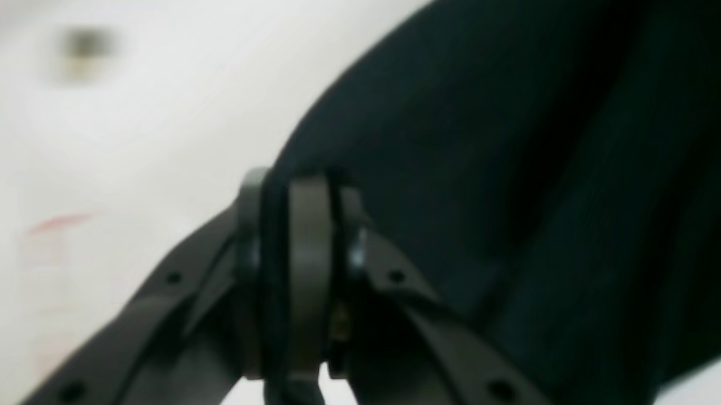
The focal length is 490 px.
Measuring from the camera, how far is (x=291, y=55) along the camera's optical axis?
43.5cm

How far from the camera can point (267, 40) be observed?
451 millimetres

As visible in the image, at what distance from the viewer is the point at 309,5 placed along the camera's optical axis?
1.471 ft

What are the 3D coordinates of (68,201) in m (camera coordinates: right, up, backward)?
(-0.289, 0.001, -0.454)

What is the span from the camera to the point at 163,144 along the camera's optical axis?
0.446 metres

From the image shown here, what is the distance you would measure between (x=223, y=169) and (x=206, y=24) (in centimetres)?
16.9

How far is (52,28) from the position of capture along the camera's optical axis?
0.526 m

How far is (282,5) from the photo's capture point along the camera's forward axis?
1.508 feet

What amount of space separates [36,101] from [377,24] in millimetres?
388

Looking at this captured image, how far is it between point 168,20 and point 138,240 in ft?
0.795

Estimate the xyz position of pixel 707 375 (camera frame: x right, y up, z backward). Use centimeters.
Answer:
(16.9, -8.6, -26.0)

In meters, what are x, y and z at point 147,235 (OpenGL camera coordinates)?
(-0.188, -0.029, -0.412)

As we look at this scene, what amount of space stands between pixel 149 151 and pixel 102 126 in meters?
0.078

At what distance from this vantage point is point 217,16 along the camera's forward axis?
483 mm

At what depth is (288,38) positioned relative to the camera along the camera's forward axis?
0.443 meters

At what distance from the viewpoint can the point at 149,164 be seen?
1.452ft

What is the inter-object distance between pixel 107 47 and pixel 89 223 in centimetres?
20.5
